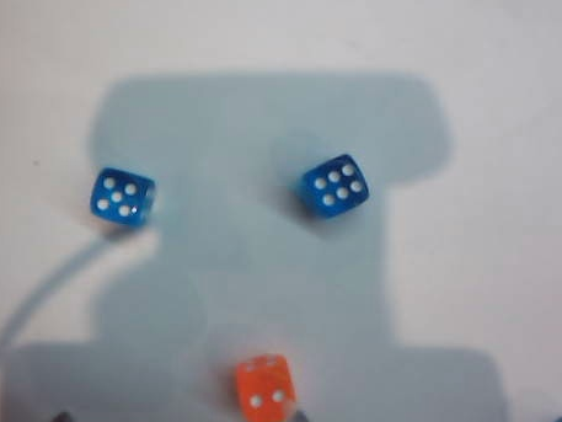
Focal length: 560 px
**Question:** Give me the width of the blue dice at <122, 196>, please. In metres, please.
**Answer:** Around 0.014 metres.

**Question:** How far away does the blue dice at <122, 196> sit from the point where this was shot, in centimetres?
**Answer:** Around 12.4 centimetres.

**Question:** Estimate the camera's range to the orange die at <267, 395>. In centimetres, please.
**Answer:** Around 12.1 centimetres.

